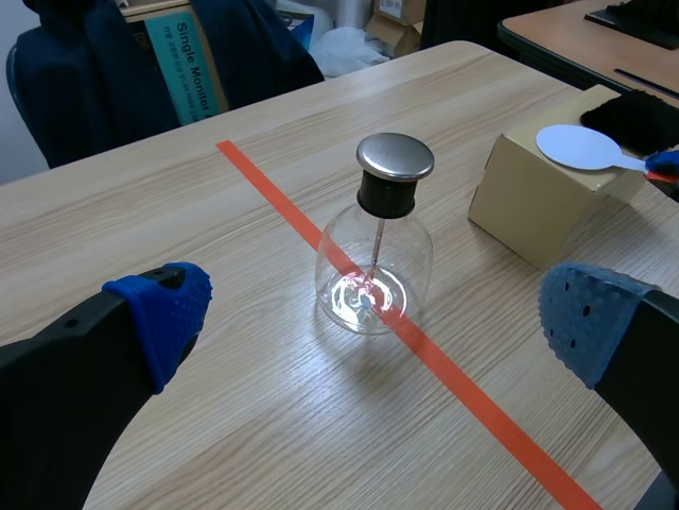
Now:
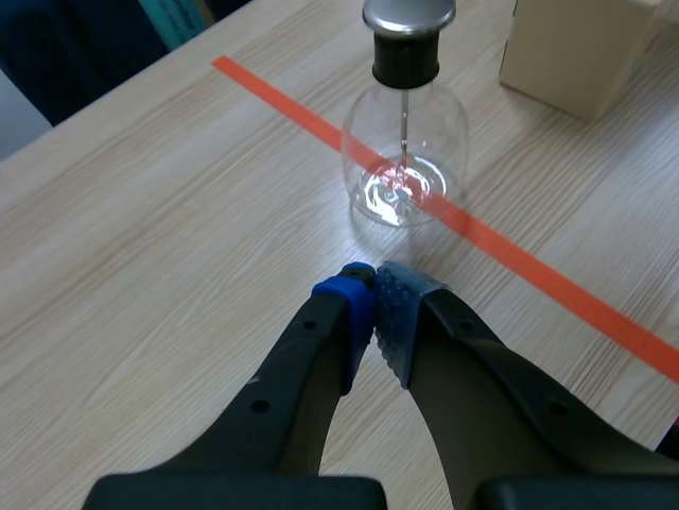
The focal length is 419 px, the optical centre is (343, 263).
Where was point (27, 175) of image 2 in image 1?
[8, 208]
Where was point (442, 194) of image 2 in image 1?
[402, 309]
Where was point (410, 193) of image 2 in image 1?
[373, 302]
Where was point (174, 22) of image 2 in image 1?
[191, 101]
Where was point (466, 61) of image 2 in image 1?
[442, 193]
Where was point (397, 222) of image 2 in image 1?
[356, 328]
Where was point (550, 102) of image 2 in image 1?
[508, 244]
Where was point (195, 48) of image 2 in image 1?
[205, 128]
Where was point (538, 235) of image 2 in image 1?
[482, 364]
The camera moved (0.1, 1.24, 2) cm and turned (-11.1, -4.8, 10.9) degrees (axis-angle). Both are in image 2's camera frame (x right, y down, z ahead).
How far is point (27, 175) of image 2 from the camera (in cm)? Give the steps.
Same point in image 1: (8, 208)
Lens distortion: small
Without the rotation = (8, 208) rotated by (11.1, 4.8, -10.9) degrees = (42, 189)
Parallax in x = 42 − 27 = 15 px
Pixels from centre = 42 − 343 = -301 px
Depth = (focal length × move right − pixels from centre × move ahead) / parallax = (419 × 0.1 − (-301) × 2) / 15 = (41.9 − (-602)) / 15 = 643.9 / 15 = 42.9 cm
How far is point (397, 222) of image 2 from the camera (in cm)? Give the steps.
Same point in image 1: (356, 328)
Lens distortion: small
Without the rotation = (356, 328) rotated by (11.1, 4.8, -10.9) degrees = (395, 240)
Parallax in y = 240 − 222 = 18 px
Pixels from centre = 240 − 263 = -23 px
Depth = (focal length × move down − pixels from centre × move ahead) / parallax = (419 × 1.24 − (-23) × 2) / 18 = (519.56 − (-46)) / 18 = 565.56 / 18 = 31.4 cm
